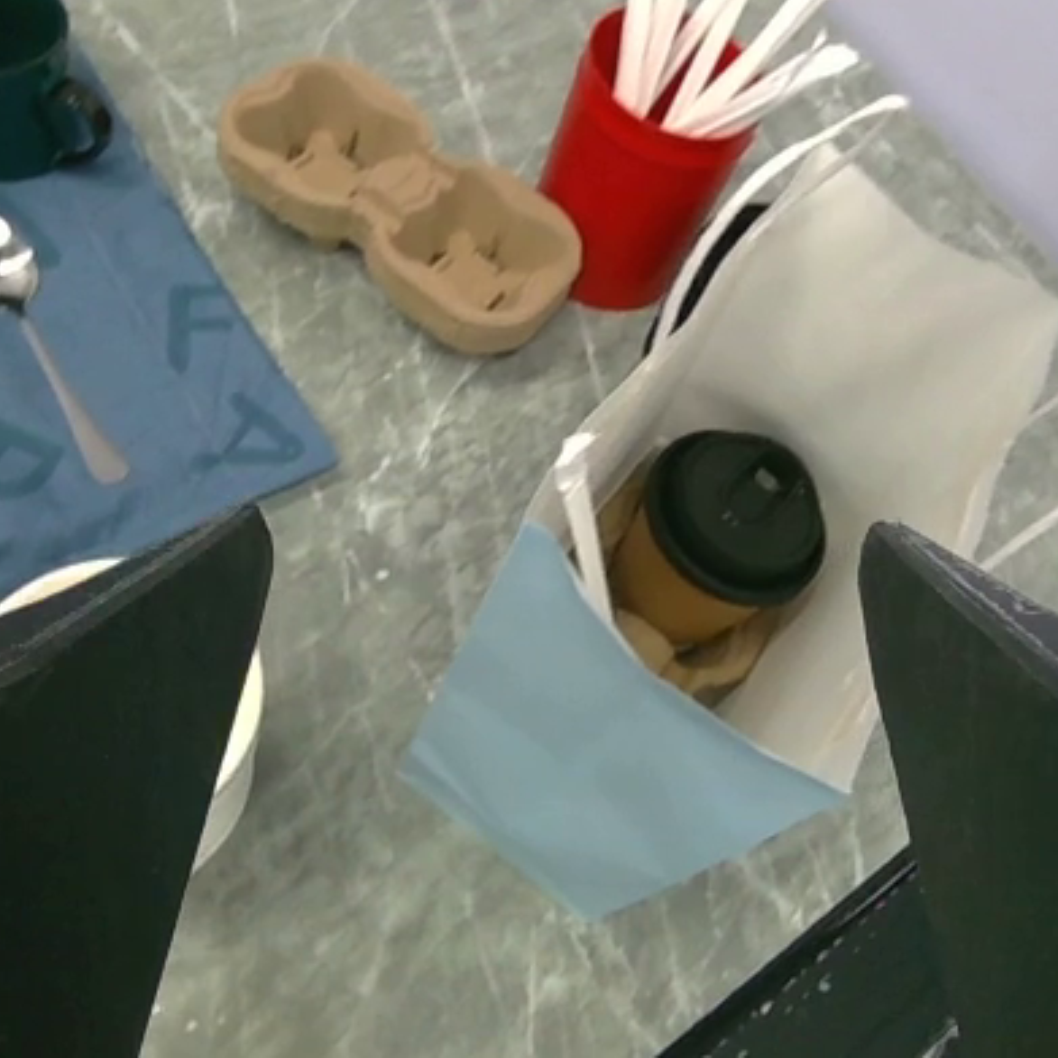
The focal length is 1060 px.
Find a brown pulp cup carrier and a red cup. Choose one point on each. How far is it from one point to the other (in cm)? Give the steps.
Brown pulp cup carrier: at (472, 253), depth ≈ 63.4 cm
Red cup: at (639, 185), depth ≈ 58.5 cm
Difference across the image ≈ 10.3 cm
Depth difference = 63.4 − 58.5 = 4.9 cm
Straight-line distance = √(difference across the image² + depth difference²) = √(10.3² + 4.9²) = 11.4 cm
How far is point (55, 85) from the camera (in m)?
0.557
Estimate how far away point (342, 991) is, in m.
0.440
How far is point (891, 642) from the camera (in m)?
0.135
